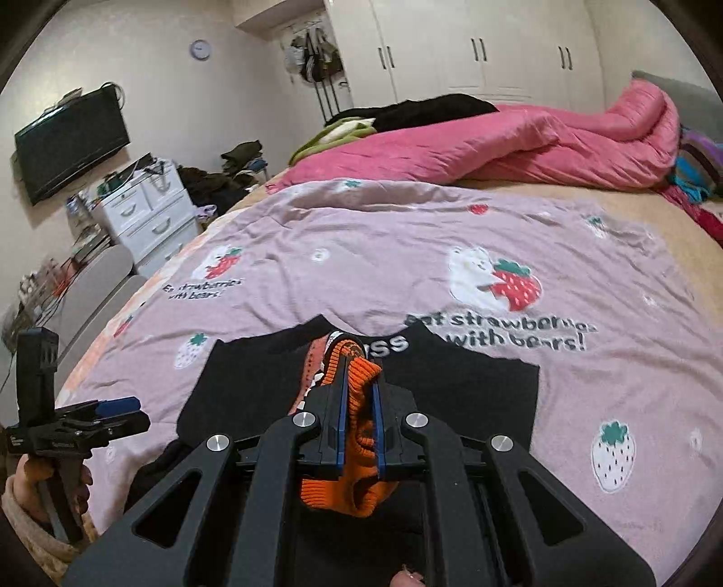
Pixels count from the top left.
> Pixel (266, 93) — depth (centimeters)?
Approximately 232.6 centimeters.
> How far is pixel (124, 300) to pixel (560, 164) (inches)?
Roughly 74.1 inches in a straight line.
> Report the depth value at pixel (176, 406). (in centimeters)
Pixel (176, 406) sits about 30.2 centimeters away.
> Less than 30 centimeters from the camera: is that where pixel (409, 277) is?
Nope
